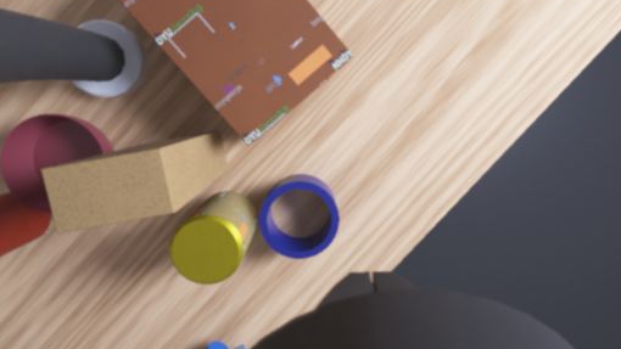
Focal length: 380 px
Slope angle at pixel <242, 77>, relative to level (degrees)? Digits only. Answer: 0
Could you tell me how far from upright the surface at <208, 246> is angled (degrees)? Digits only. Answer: 90
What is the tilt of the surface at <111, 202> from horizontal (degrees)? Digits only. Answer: 0
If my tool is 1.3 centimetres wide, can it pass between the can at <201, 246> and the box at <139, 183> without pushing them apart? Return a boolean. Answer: True
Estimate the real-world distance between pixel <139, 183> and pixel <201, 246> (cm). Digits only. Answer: 11.9
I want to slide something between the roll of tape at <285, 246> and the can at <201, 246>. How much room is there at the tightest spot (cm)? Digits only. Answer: 0.9
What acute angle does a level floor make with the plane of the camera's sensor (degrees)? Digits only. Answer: 11
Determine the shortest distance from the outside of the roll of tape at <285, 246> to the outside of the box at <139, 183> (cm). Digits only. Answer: 5.9
